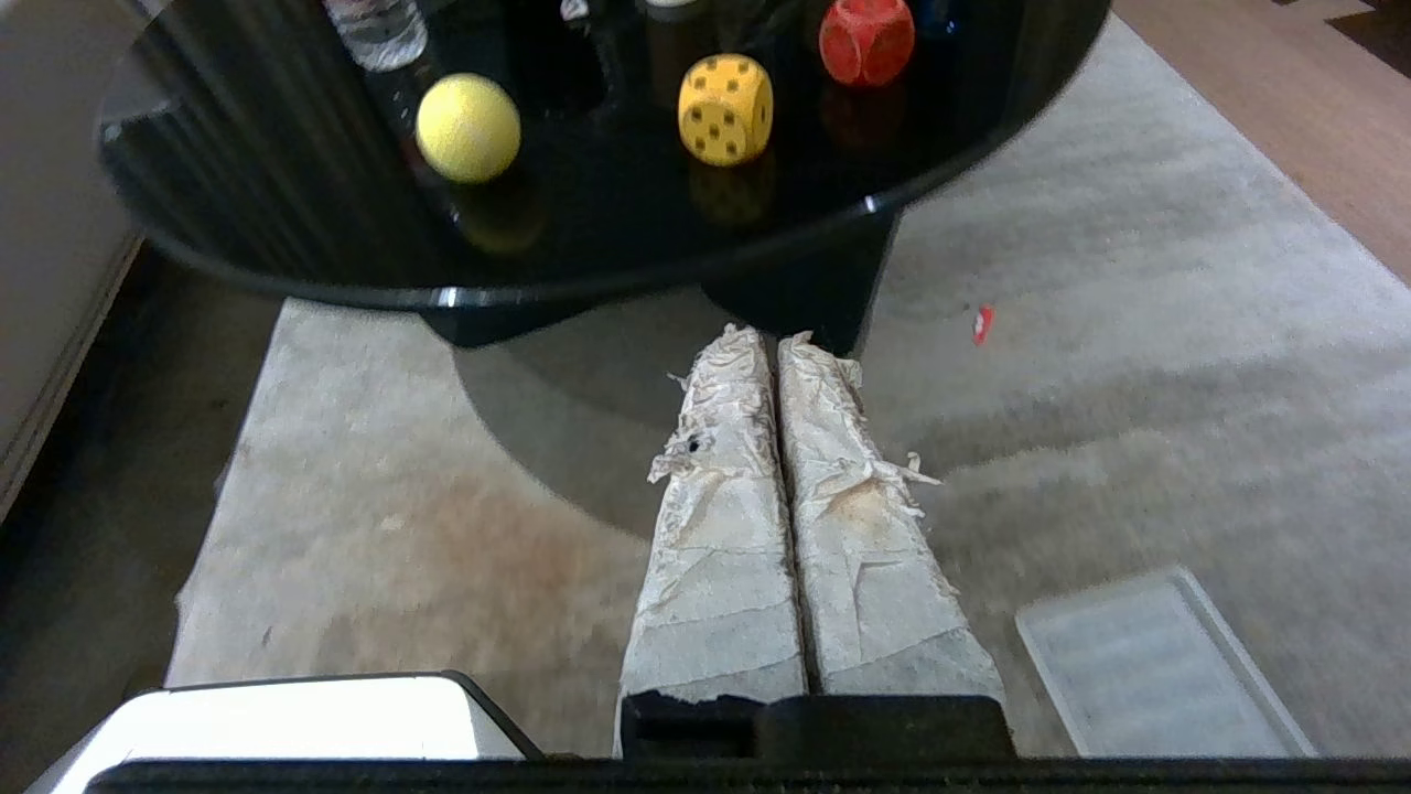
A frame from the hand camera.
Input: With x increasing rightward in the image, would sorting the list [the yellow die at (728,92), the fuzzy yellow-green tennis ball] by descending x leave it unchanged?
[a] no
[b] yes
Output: [b]
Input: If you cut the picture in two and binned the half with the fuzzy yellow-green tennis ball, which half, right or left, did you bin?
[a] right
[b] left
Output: [b]
